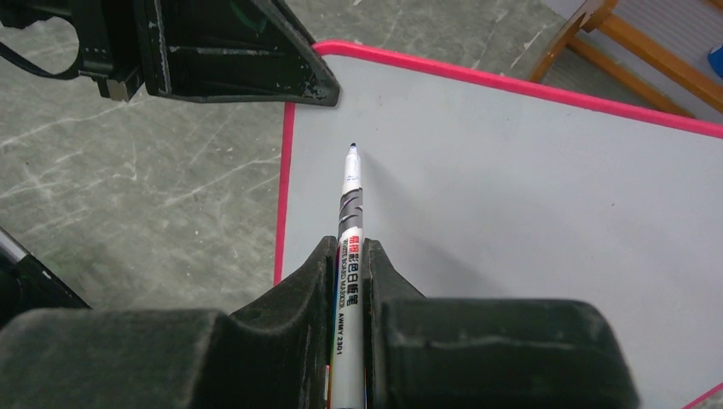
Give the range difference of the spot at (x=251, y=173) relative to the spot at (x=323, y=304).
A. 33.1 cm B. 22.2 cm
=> A. 33.1 cm
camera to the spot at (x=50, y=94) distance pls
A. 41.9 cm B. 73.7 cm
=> A. 41.9 cm
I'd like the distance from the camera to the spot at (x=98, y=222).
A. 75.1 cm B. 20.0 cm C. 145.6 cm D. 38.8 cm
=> D. 38.8 cm
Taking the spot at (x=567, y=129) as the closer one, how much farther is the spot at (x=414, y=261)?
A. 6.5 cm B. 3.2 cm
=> A. 6.5 cm
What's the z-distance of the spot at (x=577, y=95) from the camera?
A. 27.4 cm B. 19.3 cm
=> B. 19.3 cm
